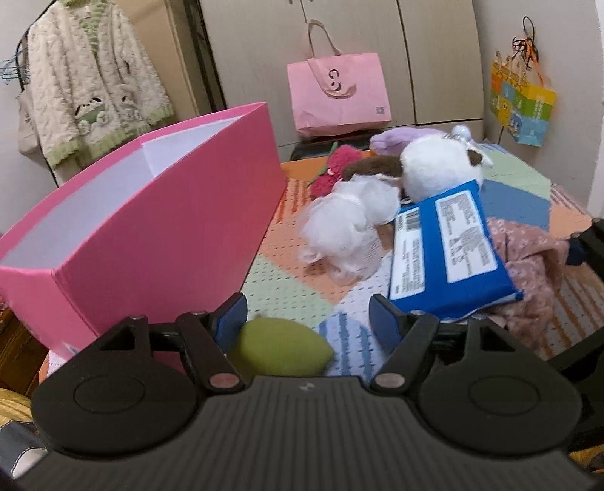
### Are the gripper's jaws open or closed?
They're open.

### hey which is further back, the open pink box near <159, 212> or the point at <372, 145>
the point at <372, 145>

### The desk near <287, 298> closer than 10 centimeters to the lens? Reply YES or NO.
NO

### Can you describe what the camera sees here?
A black gripper is in front of a round green object on a table with a colorful patterned cover. A large pink box stands on the left, and a blue packet with white labels, a white mesh puff and some soft items are on the table to the right. Behind them are a pink tote bag, pale cabinet doors and a light-colored jacket hanging up.

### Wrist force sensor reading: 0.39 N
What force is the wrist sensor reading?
0.39 N

